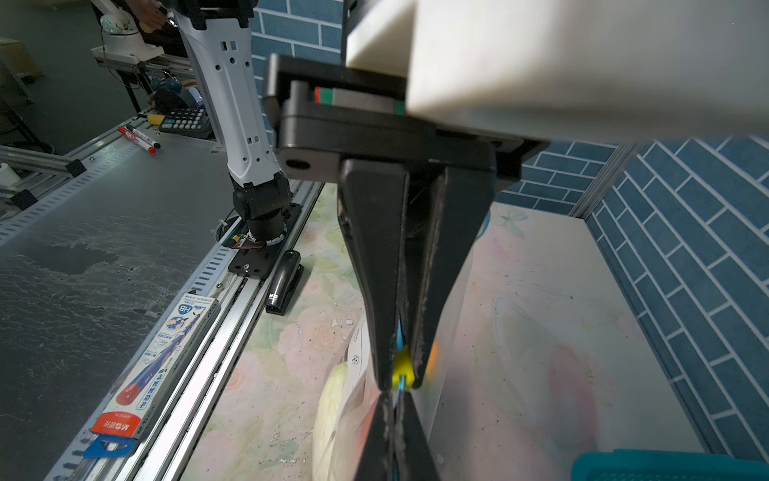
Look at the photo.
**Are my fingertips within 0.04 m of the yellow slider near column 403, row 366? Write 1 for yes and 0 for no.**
1

